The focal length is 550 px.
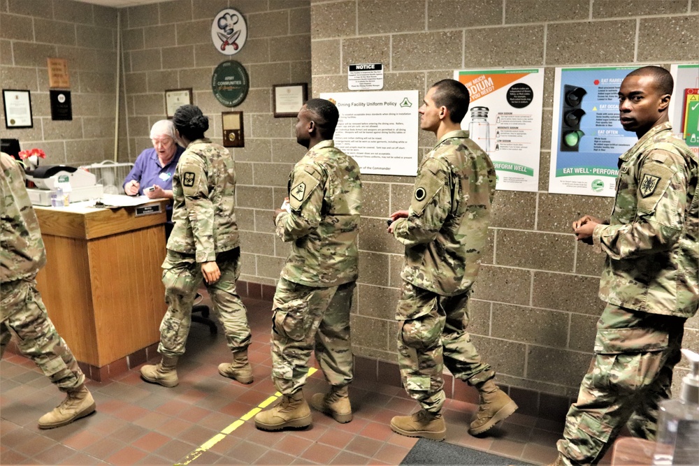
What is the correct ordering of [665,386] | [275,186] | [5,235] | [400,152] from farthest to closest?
[275,186], [400,152], [5,235], [665,386]

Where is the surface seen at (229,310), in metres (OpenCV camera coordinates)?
(-0.74, 0.48, 3.42)

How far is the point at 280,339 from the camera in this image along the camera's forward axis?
283 centimetres

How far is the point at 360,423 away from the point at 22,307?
178 centimetres

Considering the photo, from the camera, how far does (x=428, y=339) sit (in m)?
2.60

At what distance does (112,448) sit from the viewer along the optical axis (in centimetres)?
269

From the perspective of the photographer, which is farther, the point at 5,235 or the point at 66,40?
the point at 66,40

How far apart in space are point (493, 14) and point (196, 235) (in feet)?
6.44

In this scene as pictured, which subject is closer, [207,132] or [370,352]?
[370,352]

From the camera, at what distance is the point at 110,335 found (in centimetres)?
344

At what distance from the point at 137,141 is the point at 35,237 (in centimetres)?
318

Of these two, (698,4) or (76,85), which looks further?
(76,85)

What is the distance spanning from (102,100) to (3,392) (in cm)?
320

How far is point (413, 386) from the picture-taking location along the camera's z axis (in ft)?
8.71

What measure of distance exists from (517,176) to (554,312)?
730 millimetres

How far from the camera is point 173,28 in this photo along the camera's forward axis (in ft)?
16.9

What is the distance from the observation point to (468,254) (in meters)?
2.59

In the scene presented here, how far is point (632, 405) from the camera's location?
2.12 m

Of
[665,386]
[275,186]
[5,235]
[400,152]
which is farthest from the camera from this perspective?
[275,186]

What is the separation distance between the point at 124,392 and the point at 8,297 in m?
0.99

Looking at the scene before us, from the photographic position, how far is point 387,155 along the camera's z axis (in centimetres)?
319

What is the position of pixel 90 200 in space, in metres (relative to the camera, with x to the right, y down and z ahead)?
(-1.71, -0.22, 3.66)

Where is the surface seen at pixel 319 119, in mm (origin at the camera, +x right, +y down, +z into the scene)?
(-149, -559, 2715)
